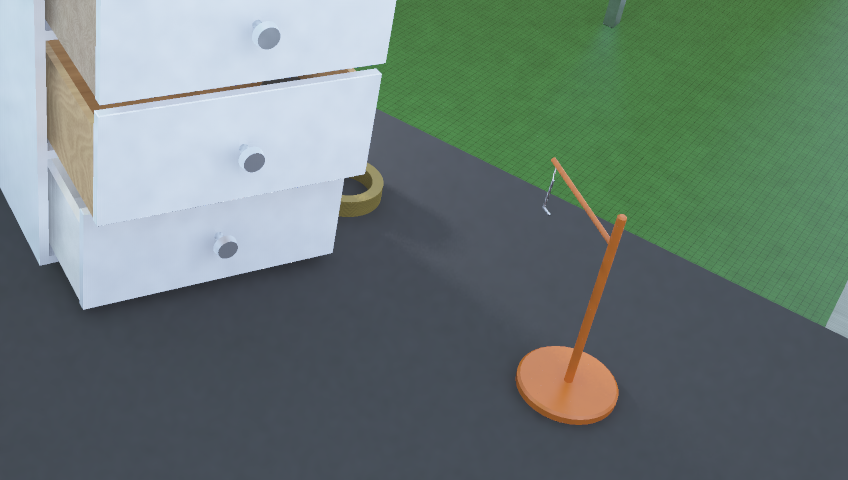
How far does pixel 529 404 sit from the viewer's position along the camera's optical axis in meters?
1.397

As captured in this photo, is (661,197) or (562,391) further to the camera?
(661,197)

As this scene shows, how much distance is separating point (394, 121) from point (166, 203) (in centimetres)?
58.4

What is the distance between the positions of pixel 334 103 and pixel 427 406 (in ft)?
1.131

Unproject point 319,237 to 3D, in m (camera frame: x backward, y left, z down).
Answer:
(-1.508, 0.126, -0.003)

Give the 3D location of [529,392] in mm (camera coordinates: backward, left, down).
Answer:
(-1398, -118, 170)

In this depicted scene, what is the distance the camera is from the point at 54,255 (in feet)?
4.760

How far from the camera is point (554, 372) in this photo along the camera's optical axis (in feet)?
4.696

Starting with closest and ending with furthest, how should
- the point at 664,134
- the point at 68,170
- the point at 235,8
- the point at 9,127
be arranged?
the point at 235,8, the point at 68,170, the point at 9,127, the point at 664,134

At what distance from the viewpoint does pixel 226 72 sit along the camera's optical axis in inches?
48.46

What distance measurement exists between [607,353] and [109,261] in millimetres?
587

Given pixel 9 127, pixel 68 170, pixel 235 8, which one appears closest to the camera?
pixel 235 8

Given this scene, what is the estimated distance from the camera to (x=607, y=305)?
5.141ft

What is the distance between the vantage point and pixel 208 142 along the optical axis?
50.29 inches

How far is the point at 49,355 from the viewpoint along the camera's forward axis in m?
1.339

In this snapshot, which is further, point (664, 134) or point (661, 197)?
point (664, 134)

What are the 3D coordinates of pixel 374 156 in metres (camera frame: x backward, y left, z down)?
(-1.741, 0.069, -0.116)

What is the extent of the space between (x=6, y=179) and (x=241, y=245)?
0.308 metres

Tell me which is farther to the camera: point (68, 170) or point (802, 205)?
point (802, 205)

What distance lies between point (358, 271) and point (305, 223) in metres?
0.101

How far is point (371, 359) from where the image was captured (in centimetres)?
141.8

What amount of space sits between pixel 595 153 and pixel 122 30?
2546mm

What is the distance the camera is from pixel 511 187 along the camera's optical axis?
173.7 cm
